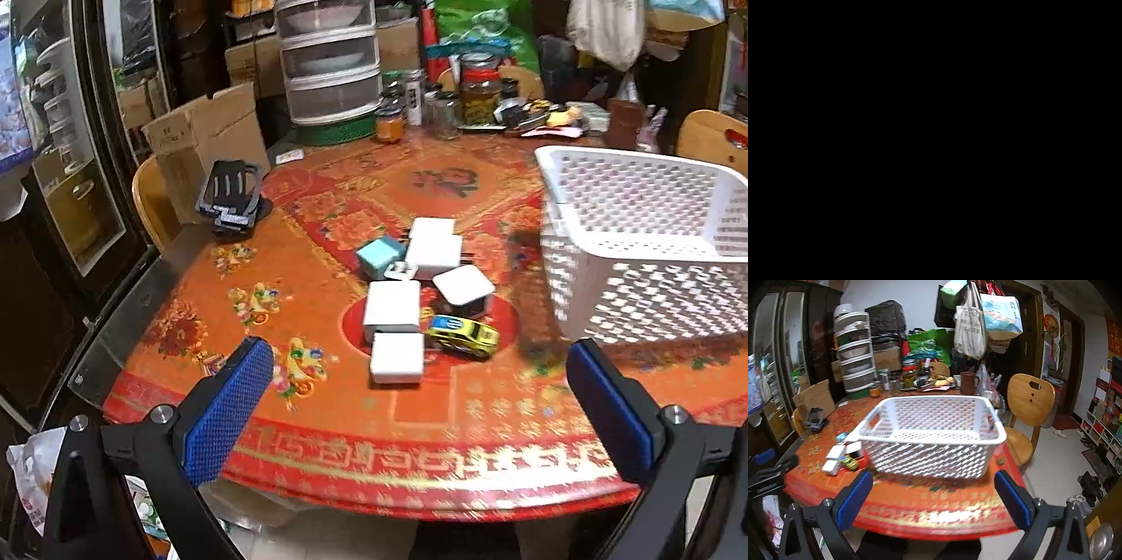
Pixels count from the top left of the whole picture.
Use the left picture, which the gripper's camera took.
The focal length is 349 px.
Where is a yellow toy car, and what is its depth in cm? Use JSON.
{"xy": [463, 336], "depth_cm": 29.4}
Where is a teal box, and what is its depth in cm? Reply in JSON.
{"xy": [381, 256], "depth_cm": 38.8}
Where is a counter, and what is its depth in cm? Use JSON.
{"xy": [329, 441], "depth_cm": 24.1}
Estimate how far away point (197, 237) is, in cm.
50.7
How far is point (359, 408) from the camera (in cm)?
26.7
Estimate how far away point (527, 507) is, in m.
0.187
